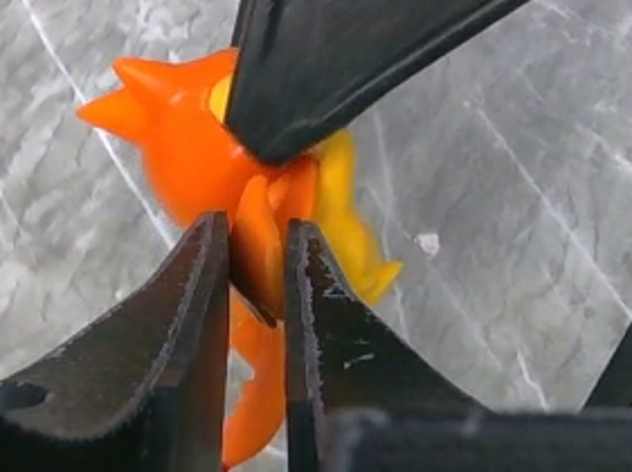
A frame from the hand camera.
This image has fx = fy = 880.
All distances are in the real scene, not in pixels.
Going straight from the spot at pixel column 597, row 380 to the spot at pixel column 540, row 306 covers 3.0 centimeters.
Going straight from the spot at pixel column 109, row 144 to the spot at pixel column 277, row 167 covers 17.8 centimeters.
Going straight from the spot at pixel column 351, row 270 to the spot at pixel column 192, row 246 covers 5.0 centimeters.
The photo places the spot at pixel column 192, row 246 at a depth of 12.6 centimeters.
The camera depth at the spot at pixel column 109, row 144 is 31.8 centimeters.
